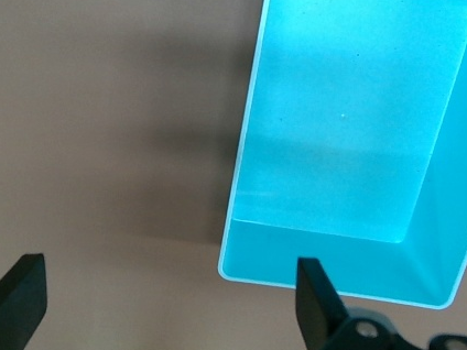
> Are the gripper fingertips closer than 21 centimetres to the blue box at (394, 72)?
no
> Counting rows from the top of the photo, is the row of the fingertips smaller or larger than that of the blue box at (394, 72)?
larger
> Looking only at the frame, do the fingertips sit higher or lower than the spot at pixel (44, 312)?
higher
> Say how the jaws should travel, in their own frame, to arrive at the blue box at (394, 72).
22.0 centimetres to the right, 6.9 centimetres up, 30.1 centimetres forward
